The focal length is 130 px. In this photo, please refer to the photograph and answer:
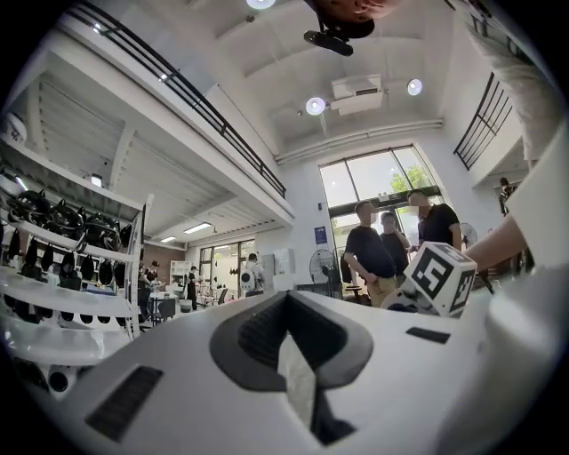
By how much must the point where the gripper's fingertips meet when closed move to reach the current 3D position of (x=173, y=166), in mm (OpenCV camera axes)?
(-1659, -940, 1455)

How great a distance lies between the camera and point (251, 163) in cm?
270.7

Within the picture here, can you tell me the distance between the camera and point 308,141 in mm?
4216

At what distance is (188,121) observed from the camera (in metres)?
1.064

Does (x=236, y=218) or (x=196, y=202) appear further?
(x=236, y=218)

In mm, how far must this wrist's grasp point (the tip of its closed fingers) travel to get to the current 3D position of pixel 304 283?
3466

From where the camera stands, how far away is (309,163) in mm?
4266

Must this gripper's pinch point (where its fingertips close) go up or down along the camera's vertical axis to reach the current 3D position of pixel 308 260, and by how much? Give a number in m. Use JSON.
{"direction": "down", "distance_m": 0.854}

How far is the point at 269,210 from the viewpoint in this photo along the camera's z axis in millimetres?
2803

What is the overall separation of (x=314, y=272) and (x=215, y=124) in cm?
363.4

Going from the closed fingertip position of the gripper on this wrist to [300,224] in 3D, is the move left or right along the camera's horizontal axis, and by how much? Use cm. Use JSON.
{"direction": "right", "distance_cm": 42.6}

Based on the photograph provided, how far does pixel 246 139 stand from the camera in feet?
9.595

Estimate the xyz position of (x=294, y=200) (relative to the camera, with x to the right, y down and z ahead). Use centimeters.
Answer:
(30.7, -78.8, 406.1)

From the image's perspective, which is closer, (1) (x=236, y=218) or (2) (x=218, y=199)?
(2) (x=218, y=199)

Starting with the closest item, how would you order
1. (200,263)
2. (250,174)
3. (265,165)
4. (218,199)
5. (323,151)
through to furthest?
(250,174), (218,199), (265,165), (323,151), (200,263)

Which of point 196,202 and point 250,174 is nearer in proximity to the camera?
point 250,174

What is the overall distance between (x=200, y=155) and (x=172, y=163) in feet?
2.261

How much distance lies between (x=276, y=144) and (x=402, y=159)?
4.184 metres

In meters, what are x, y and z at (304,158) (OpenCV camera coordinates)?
(0.694, -2.373, 4.399)

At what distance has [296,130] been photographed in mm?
4077

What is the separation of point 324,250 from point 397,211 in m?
2.371

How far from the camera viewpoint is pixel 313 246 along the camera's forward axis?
3451mm

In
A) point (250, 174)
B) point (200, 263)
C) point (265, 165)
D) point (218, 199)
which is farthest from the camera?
point (200, 263)

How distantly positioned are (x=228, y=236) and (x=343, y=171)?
446.9 centimetres

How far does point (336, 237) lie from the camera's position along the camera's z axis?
137.09 inches

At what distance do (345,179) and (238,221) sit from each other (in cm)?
349.3

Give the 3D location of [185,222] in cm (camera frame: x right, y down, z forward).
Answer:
(-259.4, -8.8, 304.2)
